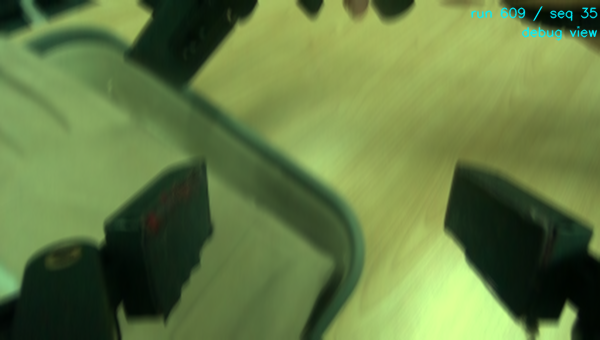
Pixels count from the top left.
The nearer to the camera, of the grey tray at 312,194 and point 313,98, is the grey tray at 312,194.
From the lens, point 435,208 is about 25.7 cm away.
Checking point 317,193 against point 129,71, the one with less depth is point 317,193.
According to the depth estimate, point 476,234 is 8.5 cm from the camera.
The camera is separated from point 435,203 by 25.9 cm.
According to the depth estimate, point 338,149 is 28.6 cm from the camera.
